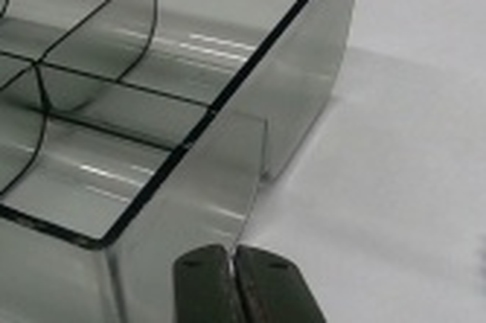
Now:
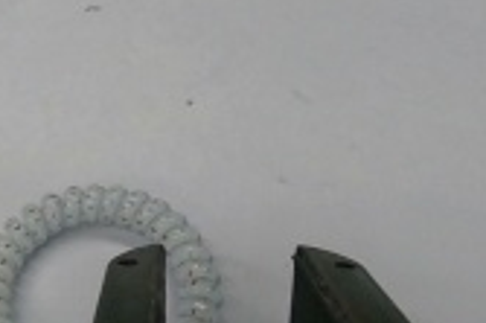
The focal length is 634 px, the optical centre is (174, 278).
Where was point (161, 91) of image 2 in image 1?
out of view
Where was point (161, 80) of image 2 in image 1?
out of view
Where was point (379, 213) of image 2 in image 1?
out of view
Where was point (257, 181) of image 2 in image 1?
out of view
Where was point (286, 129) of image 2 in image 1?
out of view
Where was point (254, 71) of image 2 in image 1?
out of view
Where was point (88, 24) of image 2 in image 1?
out of view
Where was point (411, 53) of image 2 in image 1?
out of view
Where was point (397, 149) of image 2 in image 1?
out of view
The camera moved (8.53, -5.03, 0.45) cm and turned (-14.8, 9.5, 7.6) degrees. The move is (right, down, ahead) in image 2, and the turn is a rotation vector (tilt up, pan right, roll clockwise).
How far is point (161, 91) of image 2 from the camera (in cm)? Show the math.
Same point in image 1: out of view, so can't triangulate
Depth by eye ≈ 16.3 cm
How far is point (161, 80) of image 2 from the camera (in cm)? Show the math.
Same point in image 1: out of view, so can't triangulate
Depth by eye ≈ 16.5 cm
